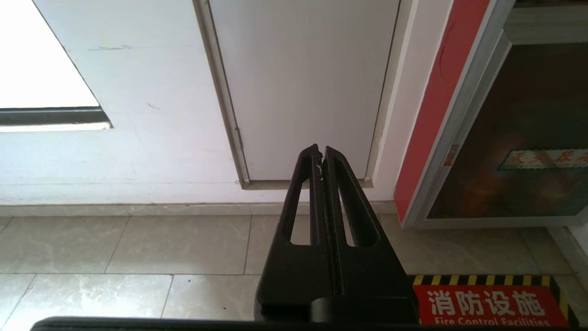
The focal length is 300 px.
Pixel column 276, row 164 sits 123.9 cm from the camera.
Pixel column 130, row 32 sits 82.8 cm from the camera.
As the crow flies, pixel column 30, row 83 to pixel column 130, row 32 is 50.6 cm.
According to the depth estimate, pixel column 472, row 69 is 68.8 cm from the camera.
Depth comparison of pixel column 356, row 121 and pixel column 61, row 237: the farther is pixel column 61, row 237.
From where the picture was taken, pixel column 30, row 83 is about 102.9 cm away.
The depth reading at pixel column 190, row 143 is 111.5 cm.
